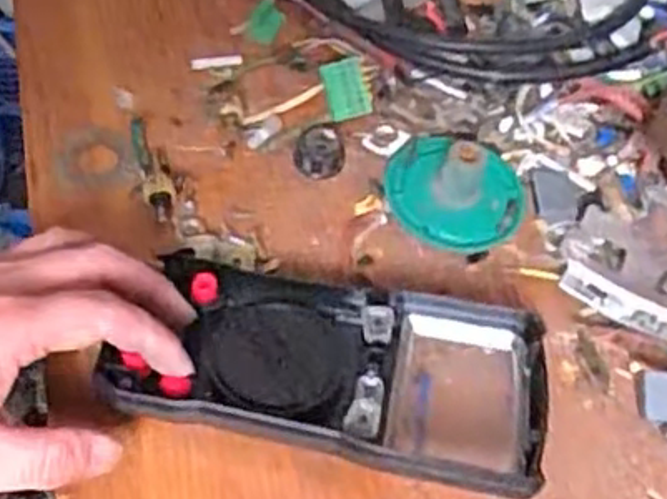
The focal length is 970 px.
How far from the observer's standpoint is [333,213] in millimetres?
490

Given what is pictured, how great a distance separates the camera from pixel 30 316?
0.352 metres

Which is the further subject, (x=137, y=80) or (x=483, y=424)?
(x=137, y=80)

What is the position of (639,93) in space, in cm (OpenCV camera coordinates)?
(16.5, -8.6, 54.6)

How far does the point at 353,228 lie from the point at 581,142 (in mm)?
140

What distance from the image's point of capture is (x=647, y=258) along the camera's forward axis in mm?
491

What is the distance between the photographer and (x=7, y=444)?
347 mm

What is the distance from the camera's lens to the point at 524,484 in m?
0.384

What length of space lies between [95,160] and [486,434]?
0.766 ft

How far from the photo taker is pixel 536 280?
1.585 ft

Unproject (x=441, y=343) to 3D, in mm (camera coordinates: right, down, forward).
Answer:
(47, 41, 450)

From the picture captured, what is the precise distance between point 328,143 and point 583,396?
17.1 centimetres

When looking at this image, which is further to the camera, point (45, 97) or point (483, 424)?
point (45, 97)

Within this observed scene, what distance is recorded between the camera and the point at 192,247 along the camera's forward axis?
46.4 cm

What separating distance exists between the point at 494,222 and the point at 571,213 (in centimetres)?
4.1

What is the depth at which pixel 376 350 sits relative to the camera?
0.427 m

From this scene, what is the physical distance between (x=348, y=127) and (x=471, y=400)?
0.529 ft

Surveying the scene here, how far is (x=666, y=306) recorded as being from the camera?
18.35 inches

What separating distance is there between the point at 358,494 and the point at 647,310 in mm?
160

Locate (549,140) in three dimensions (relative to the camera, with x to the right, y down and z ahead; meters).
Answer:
(0.114, -0.059, 0.531)

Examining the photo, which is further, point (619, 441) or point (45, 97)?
point (45, 97)
